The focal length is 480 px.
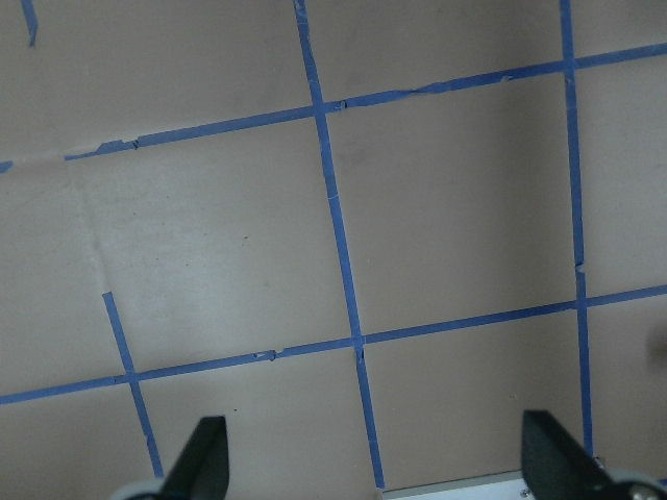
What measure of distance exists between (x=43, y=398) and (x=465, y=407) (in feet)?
1.530

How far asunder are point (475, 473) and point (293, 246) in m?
0.341

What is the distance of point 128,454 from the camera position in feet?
1.801

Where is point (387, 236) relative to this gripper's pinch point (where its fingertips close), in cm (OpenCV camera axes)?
(4.1, -7.1, 33.2)

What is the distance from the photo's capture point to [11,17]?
439mm

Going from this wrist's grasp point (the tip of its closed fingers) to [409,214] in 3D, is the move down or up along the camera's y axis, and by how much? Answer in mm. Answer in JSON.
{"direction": "up", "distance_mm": 94}

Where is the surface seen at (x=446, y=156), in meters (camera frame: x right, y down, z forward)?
(0.108, -0.091, 0.474)

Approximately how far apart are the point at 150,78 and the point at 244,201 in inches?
5.60

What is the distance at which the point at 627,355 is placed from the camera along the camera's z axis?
527 mm

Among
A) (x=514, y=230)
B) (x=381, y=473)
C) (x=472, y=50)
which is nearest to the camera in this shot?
(x=472, y=50)

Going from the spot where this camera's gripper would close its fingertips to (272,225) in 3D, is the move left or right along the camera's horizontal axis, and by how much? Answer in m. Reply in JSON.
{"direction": "left", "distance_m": 0.075}

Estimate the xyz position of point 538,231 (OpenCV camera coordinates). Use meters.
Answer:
(0.206, -0.019, 0.493)

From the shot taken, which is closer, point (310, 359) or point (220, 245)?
point (220, 245)

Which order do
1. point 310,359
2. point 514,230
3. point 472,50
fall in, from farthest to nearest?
point 310,359, point 514,230, point 472,50

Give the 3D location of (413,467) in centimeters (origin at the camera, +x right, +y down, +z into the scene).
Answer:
(8.9, 25.0, 55.8)

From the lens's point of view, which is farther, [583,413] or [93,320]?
[583,413]

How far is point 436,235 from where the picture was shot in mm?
493

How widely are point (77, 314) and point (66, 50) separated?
0.260 metres

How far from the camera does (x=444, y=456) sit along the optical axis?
1.822 ft

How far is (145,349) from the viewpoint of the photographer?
1.700 ft

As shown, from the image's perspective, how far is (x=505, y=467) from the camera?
22.05 inches

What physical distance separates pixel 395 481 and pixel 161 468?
0.270 metres

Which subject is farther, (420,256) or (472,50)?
(420,256)

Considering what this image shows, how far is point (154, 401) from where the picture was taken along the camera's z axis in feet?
1.750

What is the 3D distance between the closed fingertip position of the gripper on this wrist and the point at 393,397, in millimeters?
394

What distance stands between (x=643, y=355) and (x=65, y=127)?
64.2 centimetres

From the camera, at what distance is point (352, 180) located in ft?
1.569
